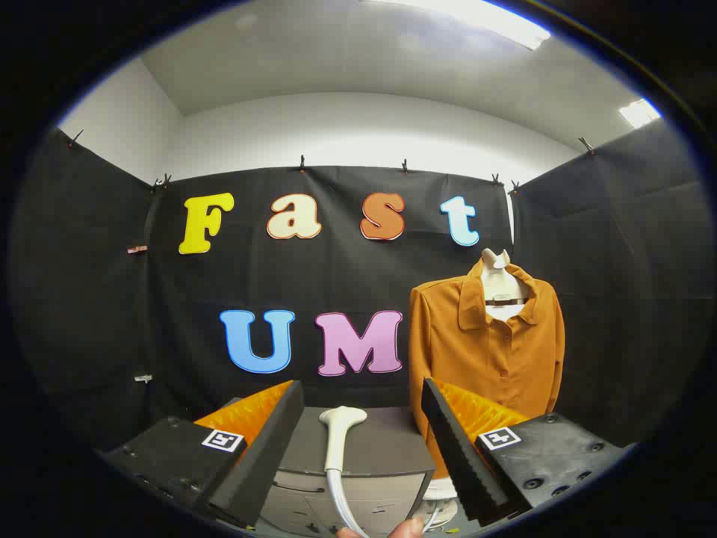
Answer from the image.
> Need to know if the grey cabinet at (382, 449) is further from the camera than the pale mannequin bust at (498, 277). (yes/no)
No.
> does the orange-brown button shirt at (487, 351) sit closer to the lens than point (549, 199) does
(yes/no)
Yes.
> How far is it from the orange-brown button shirt at (487, 351) over to point (367, 260)?
673 millimeters.
> Distance, the pale mannequin bust at (498, 277) to the grey cabinet at (382, 449)?
510 millimeters.
> Depth estimate for point (312, 184), please.
1048 millimeters.
> Distance of point (400, 223) from the lens?
1070 millimeters.
> is point (367, 260) nearer to camera compared to point (517, 213)
(yes/no)
Yes.
